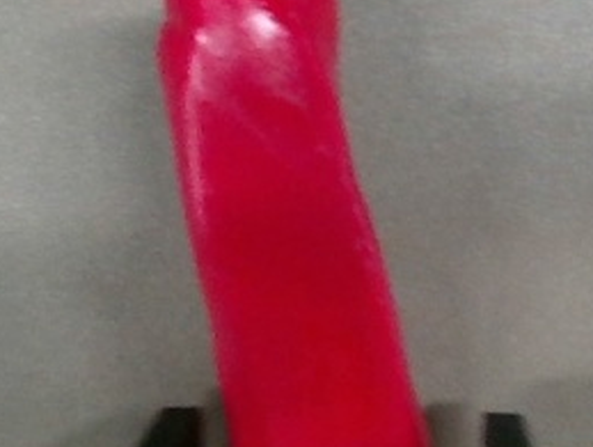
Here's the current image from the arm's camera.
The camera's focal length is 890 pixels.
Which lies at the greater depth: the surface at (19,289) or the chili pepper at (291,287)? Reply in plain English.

Comparing the surface at (19,289) with the chili pepper at (291,287), the object at greater depth is the surface at (19,289).

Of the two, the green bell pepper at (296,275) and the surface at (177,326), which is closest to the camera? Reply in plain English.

I don't see a green bell pepper.

